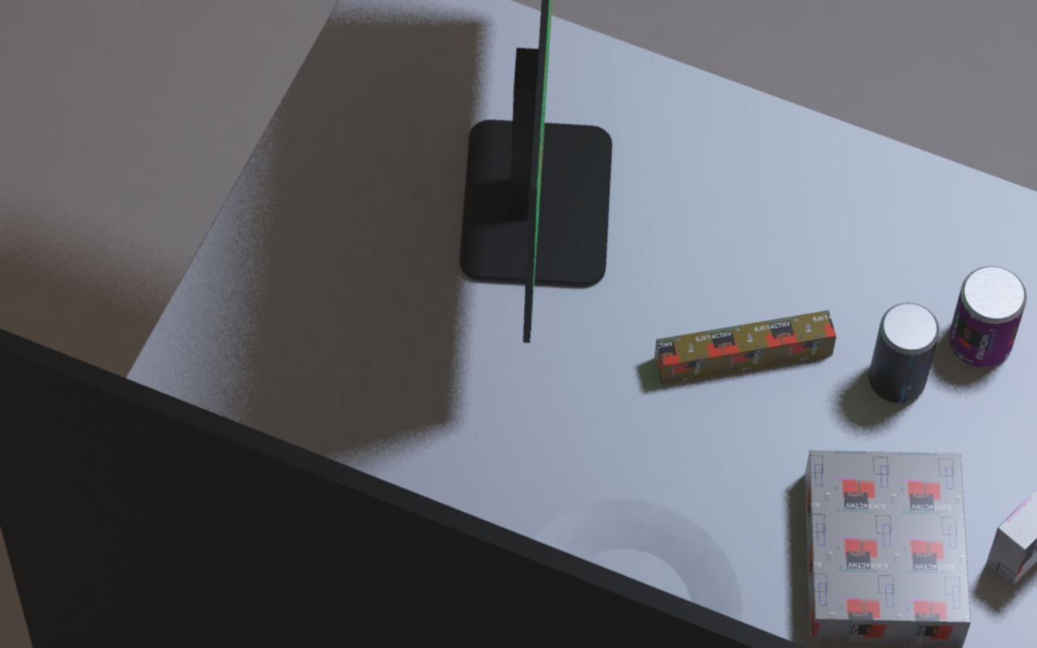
Is the can at column 903, row 352 less than 20 ft away from where the picture was taken? Yes.
From the camera, how far is the surface at column 952, row 458? (in feet) 11.9
The surface at column 844, row 522 — depth? (in feet) 11.8
Say the depth of the box at column 886, row 547. (in feet) 11.7
In this image, is the surface at column 657, row 505 over 20 ft away from the camera? No.
What depth does the camera see the surface at column 1021, row 587 at? (in feet) 11.9
Give me the depth of the surface at column 478, row 207. (in feet) 12.6
